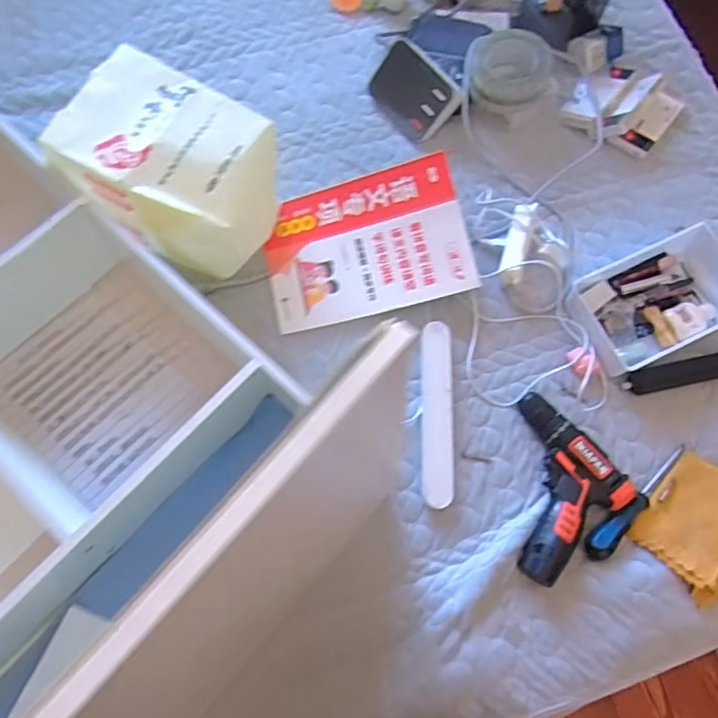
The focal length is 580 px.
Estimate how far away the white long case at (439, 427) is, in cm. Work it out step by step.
Endpoints: (435, 321), (438, 510)
Actual size ≈ 25.6 cm
Size in pixels = √((438 − 435)² + (510 − 321)²) = 189 px
Distance from the camera = focal length × actual size ÷ size in pixels = 580 × 25.6 ÷ 189 = 78.6 cm
